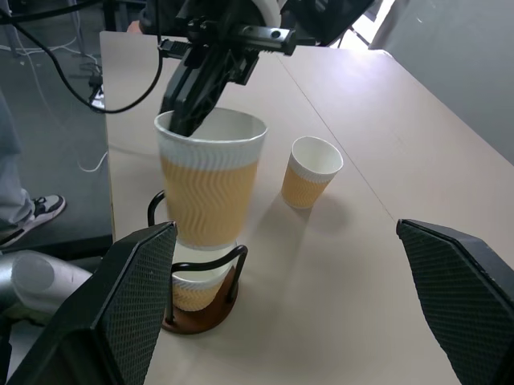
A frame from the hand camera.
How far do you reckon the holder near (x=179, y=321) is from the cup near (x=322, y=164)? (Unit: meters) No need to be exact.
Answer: Somewhere around 0.28 meters.
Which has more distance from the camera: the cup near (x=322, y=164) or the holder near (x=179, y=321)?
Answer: The cup is deeper.
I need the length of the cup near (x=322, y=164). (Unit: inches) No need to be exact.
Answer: Estimated 4 inches.
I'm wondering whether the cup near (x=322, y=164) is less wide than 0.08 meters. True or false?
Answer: True.
